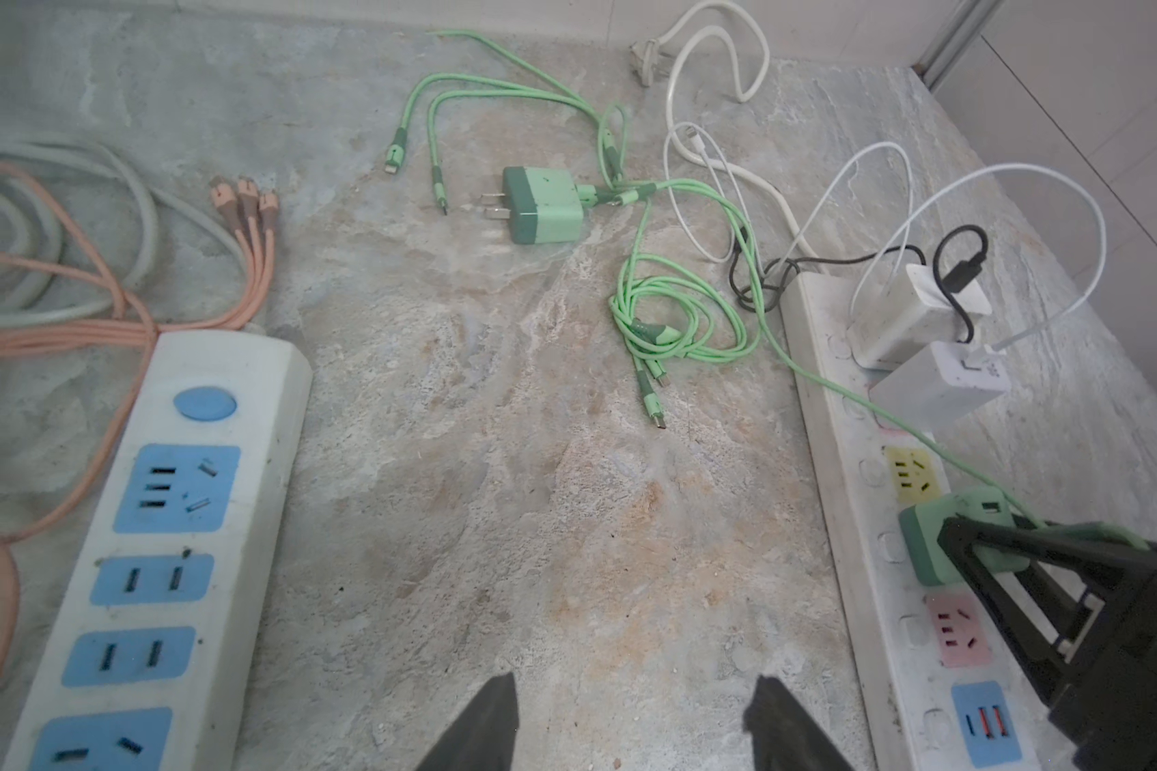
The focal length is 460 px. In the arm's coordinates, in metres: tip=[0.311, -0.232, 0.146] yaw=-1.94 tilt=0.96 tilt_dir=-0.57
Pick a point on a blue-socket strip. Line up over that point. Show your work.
Blue-socket strip: pixel (111, 658)
Where the gripper would land: (548, 692)
Error right in the picture ~ -0.154 m
Error up in the picture ~ 0.012 m
Picture right, in the arm's axes = (cos(yaw), sin(yaw)) = (cos(-1.94), sin(-1.94)) = (-0.361, -0.933)
Picture up, in the arm's axes = (-sin(yaw), cos(yaw)) = (0.933, -0.361)
Move = error right * picture right + error up * picture up = -0.154 * (-0.361, -0.933) + 0.012 * (0.933, -0.361) = (0.067, 0.139) m
Goal = tip + move = (0.311, -0.232) + (0.067, 0.139) = (0.378, -0.093) m
Length of the move = sqrt(0.067**2 + 0.139**2) = 0.154 m
Lined up before moving (within 0.02 m)? 0.154 >= 0.02, so no
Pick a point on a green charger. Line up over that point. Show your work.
Green charger: pixel (981, 505)
Where the gripper would land: (548, 692)
Error right in the picture ~ 0.204 m
Error up in the picture ~ 0.077 m
Picture right, in the arm's axes = (cos(yaw), sin(yaw)) = (cos(-1.94), sin(-1.94)) = (-0.361, -0.933)
Picture up, in the arm's axes = (-sin(yaw), cos(yaw)) = (0.933, -0.361)
Move = error right * picture right + error up * picture up = 0.204 * (-0.361, -0.933) + 0.077 * (0.933, -0.361) = (-0.002, -0.218) m
Goal = tip + move = (0.311, -0.232) + (-0.002, -0.218) = (0.309, -0.450) m
Length of the move = sqrt((-0.002)**2 + (-0.218)**2) = 0.218 m
Lined up before moving (within 0.02 m)? 0.218 >= 0.02, so no
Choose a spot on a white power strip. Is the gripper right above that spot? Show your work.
White power strip: pixel (125, 735)
Where the gripper would land: (548, 692)
Error right in the picture ~ -0.142 m
Error up in the picture ~ -0.010 m
Picture right, in the arm's axes = (cos(yaw), sin(yaw)) = (cos(-1.94), sin(-1.94)) = (-0.361, -0.933)
Picture up, in the arm's axes = (-sin(yaw), cos(yaw)) = (0.933, -0.361)
Move = error right * picture right + error up * picture up = -0.142 * (-0.361, -0.933) + (-0.010) * (0.933, -0.361) = (0.042, 0.136) m
Goal = tip + move = (0.311, -0.232) + (0.042, 0.136) = (0.353, -0.096) m
Length of the move = sqrt(0.042**2 + 0.136**2) = 0.142 m
Lined up (within 0.02 m)? 0.142 >= 0.02, so no
